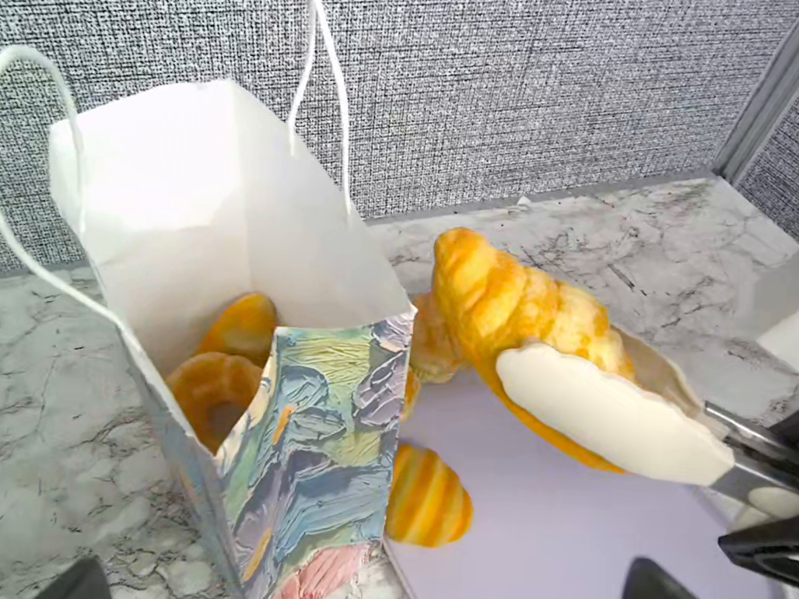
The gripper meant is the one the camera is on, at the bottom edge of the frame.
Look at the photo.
How much up or down, in gripper terms, separates the jaws' aim from the lilac tray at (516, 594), in cm? Reply in plain English. -> 27.6 centimetres down in the tool frame.
How far does the TCP still need to travel forward to reach the level of the lilac tray, in cm? Reply in plain English. -> 19.0 centimetres from the fingertips.
tcp to the croissant at (428, 516) along the approach axis, how far
(Unit: cm) Reply in plain English. -> I'd say 21.4 centimetres.
Could you tell me how far to the left or right the lilac tray is from the fingers, in cm? Reply in plain English. -> Should be 12.0 centimetres right.
